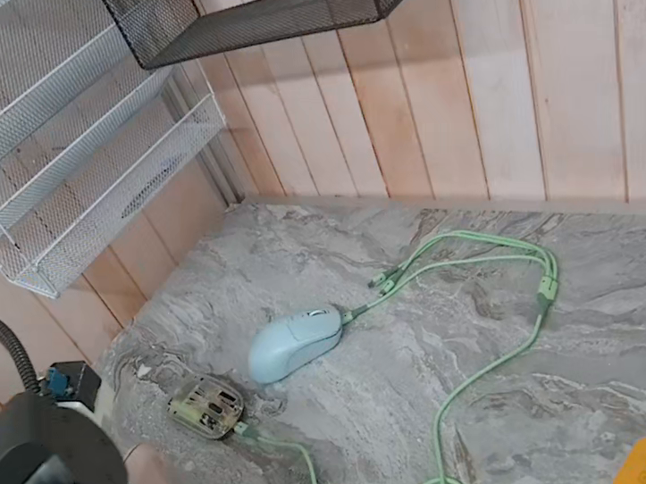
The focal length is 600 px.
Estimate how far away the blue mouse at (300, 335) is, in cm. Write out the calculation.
True span ≈ 10.6 cm
Edge pixels: (250, 366), (339, 312)
Span in pixels = √((339 − 250)² + (366 − 312)²) = 104 px
Distance from the camera = focal length × true span ÷ span in pixels = 600 × 10.6 ÷ 104 = 61.2 cm
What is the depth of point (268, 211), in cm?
89.1
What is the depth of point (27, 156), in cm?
68.8
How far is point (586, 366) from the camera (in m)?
0.48
